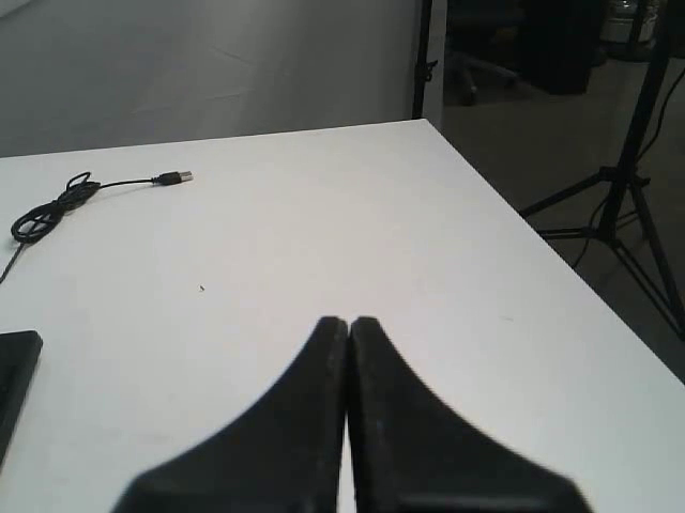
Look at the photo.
How much is the distance from the surface at column 183, row 444 to the surface at column 488, row 229?
About 30.0cm apart.
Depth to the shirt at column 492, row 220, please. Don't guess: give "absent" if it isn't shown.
absent
Locate a black tripod stand and estimate the distance from the camera (centimeters). Don't guess: give "absent" if it isn't shown.
column 632, row 182, 119.7cm
